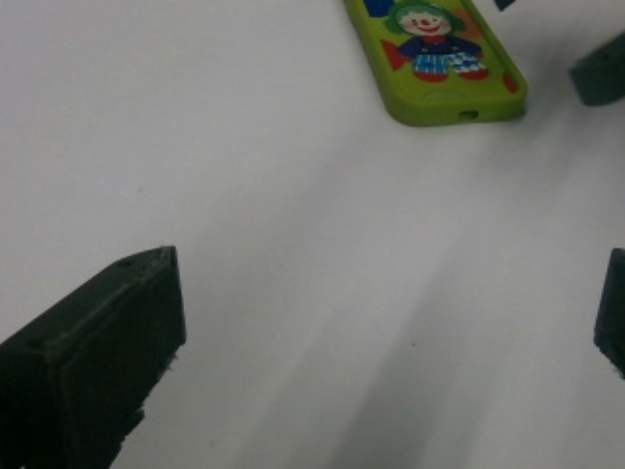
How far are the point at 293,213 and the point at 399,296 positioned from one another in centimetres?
5.5

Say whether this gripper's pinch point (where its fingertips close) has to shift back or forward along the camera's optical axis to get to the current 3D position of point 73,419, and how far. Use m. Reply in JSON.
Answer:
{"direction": "back", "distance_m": 0.053}

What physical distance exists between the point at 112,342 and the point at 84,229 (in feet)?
0.392

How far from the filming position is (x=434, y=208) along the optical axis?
0.182 meters

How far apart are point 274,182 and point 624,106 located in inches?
8.01

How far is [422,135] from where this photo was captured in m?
0.205

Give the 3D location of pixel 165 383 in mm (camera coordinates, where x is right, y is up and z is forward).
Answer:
(-47, -48, 141)

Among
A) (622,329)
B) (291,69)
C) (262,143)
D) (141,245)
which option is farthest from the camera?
(291,69)

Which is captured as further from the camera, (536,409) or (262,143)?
(262,143)

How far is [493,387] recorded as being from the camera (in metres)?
0.141

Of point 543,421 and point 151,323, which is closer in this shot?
point 151,323

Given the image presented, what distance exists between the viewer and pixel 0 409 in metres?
0.058

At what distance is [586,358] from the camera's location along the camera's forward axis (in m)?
0.147

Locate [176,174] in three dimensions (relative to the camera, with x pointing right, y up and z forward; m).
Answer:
(-0.057, 0.025, 0.187)

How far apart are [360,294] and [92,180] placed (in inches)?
4.73

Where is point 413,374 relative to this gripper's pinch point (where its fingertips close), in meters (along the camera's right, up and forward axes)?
(0.015, -0.041, 0.031)

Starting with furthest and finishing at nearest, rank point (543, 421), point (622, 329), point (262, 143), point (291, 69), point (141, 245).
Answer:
point (291, 69), point (262, 143), point (141, 245), point (543, 421), point (622, 329)

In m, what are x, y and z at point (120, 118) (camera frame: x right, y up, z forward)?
(-0.088, 0.054, 0.204)

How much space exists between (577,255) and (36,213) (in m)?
0.221

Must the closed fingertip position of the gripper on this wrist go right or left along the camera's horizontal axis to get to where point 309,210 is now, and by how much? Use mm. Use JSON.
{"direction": "left", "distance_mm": 21}

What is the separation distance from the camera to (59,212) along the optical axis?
0.575ft

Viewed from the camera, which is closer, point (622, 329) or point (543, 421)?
point (622, 329)

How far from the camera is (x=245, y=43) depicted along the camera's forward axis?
9.39 inches

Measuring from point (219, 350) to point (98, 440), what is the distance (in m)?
0.082

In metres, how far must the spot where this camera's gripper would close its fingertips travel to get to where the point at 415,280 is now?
0.055

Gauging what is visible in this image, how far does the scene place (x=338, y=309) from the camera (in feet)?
0.510

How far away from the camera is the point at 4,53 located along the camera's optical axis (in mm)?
226
